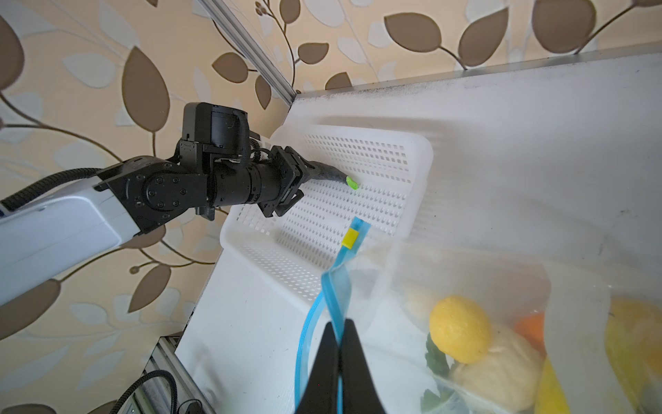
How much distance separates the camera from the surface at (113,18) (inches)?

17.3 inches.

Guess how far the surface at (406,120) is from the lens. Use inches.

18.5 inches.

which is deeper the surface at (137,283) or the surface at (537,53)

The surface at (137,283).

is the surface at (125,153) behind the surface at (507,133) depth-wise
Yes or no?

Yes.

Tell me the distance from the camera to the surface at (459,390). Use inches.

8.9 inches.

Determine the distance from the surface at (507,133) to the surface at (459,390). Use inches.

13.4 inches.

